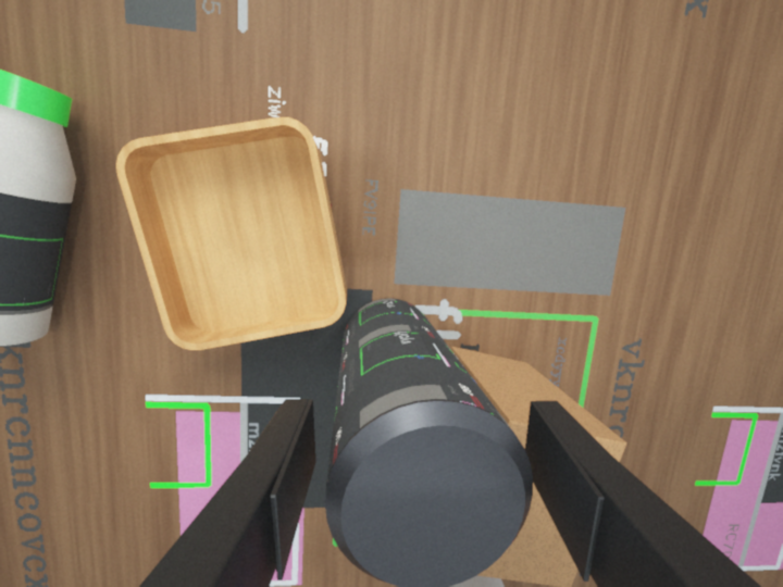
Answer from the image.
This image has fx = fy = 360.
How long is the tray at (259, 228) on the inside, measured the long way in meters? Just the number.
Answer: 0.095
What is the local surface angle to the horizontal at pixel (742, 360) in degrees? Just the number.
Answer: 0
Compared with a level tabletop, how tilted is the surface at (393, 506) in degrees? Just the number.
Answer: 0
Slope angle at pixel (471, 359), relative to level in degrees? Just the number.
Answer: 90
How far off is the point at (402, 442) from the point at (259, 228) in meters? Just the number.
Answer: 0.152
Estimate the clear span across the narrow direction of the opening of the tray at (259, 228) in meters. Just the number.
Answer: 0.084
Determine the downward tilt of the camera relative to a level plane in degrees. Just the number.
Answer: 78
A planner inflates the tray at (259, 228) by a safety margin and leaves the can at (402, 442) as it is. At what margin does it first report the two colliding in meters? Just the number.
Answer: 0.008
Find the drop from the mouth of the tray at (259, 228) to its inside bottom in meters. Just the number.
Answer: 0.022
